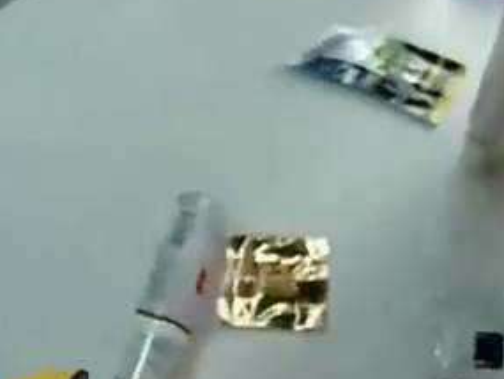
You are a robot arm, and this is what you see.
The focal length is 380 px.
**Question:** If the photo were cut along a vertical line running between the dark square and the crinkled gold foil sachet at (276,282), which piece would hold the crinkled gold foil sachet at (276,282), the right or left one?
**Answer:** left

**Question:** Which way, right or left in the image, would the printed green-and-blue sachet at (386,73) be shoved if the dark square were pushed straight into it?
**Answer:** left

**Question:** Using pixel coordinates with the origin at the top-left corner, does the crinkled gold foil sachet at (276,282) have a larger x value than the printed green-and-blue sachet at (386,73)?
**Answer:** no

